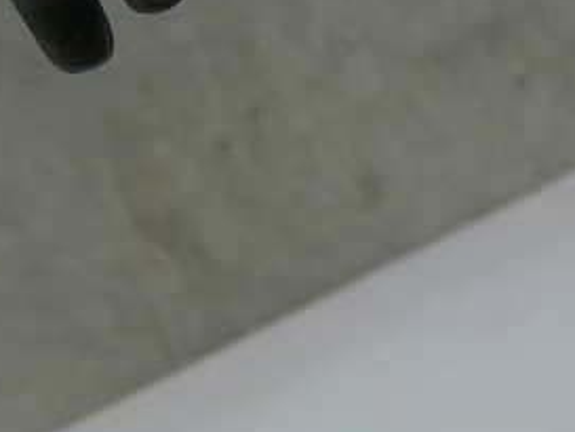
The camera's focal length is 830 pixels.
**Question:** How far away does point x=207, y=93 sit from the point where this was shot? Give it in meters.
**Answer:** Roughly 0.688 m

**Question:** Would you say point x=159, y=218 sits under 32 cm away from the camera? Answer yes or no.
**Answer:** No

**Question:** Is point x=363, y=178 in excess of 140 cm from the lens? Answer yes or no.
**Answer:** No

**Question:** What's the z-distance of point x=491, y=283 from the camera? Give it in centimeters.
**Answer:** Roughly 60.0 cm

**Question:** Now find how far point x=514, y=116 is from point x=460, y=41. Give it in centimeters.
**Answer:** Roughly 9.4 cm

